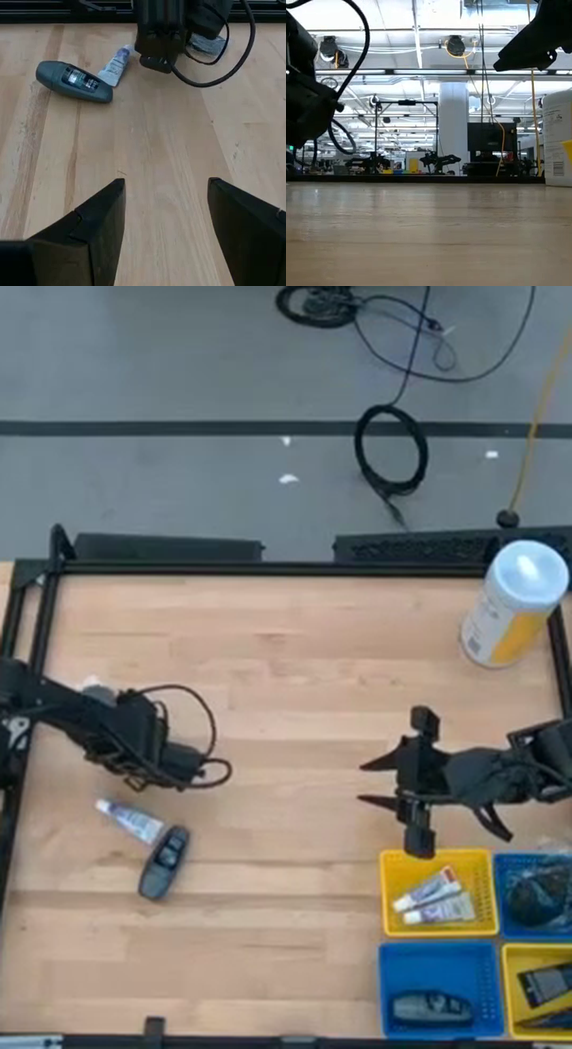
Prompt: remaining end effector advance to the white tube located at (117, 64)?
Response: 35.1 cm

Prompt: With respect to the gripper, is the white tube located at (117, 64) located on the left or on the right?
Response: Left

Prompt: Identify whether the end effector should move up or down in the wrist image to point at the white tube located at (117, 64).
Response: Up

